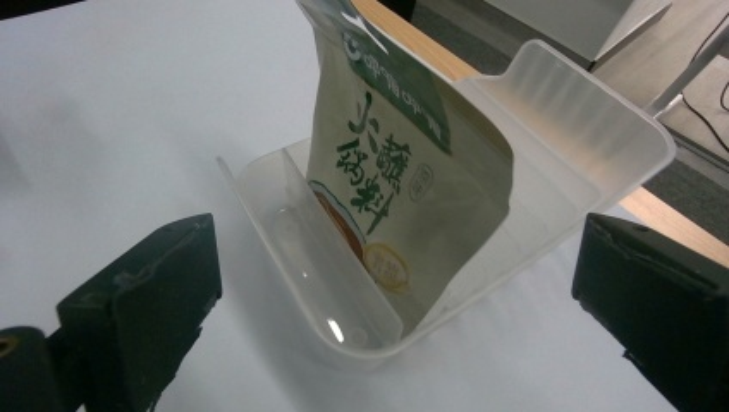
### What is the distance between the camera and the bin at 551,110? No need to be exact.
Approximately 0.27 meters.

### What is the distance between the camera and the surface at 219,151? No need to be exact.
Approximately 0.30 meters.

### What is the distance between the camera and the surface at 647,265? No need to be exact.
Approximately 0.07 meters.

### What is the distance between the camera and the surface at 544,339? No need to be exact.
Approximately 0.24 meters.

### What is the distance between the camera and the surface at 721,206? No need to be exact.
Approximately 1.22 meters.

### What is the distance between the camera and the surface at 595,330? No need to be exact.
Approximately 0.25 meters.

